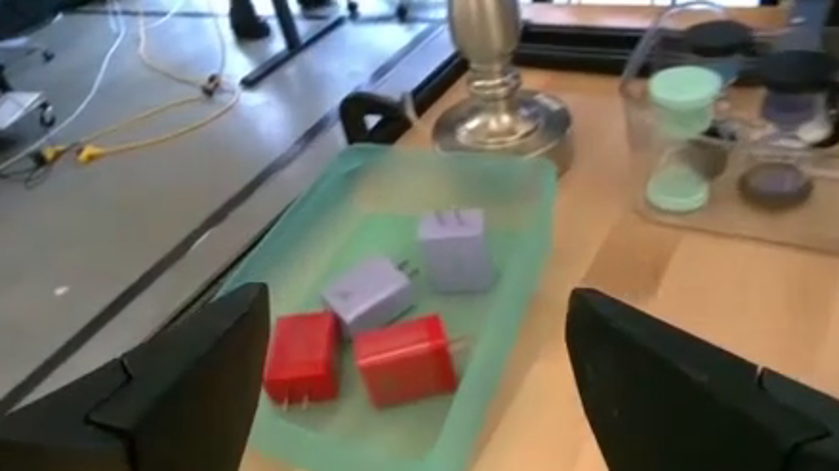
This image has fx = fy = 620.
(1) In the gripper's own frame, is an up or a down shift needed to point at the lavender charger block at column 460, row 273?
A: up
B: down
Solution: B
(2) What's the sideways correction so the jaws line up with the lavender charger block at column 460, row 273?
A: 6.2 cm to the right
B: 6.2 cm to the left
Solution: A
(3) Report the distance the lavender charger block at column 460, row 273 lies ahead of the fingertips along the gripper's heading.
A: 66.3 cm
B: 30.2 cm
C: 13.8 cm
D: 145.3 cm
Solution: B
